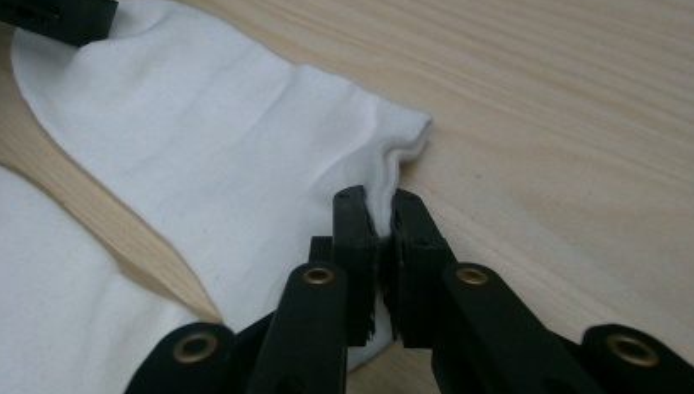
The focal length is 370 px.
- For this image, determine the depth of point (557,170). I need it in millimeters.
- Approx. 123 millimeters.
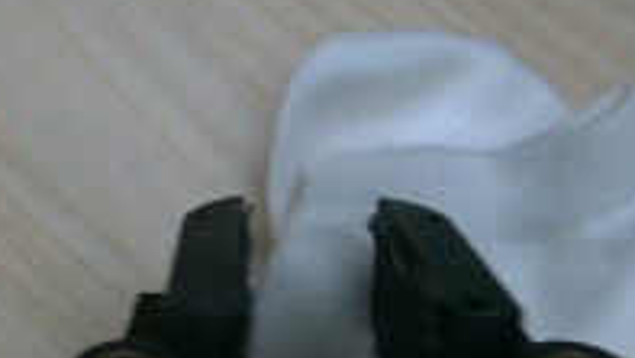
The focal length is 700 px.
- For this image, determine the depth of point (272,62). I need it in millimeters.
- Approx. 148 millimeters.
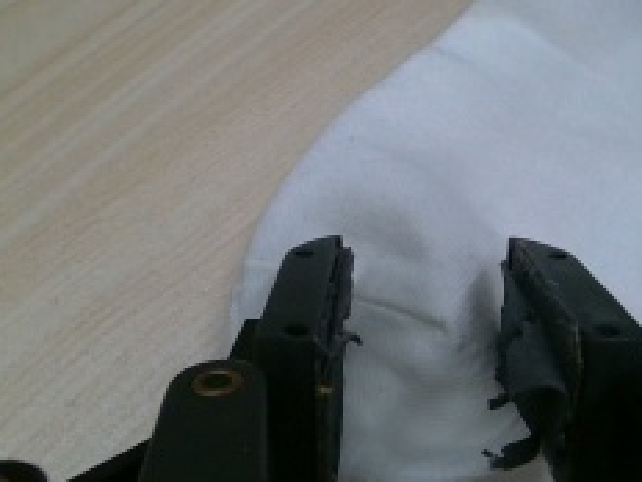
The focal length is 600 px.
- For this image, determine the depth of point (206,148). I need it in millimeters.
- Approx. 141 millimeters.
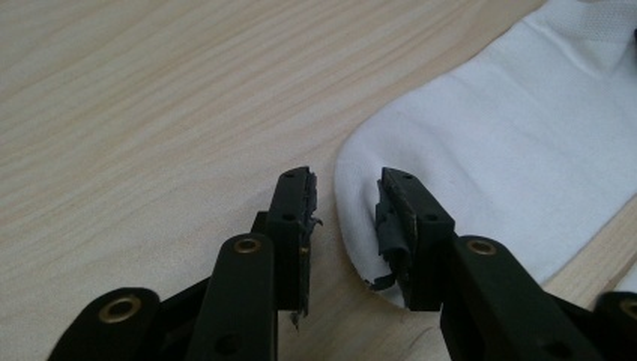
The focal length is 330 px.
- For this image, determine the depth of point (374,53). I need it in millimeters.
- Approx. 150 millimeters.
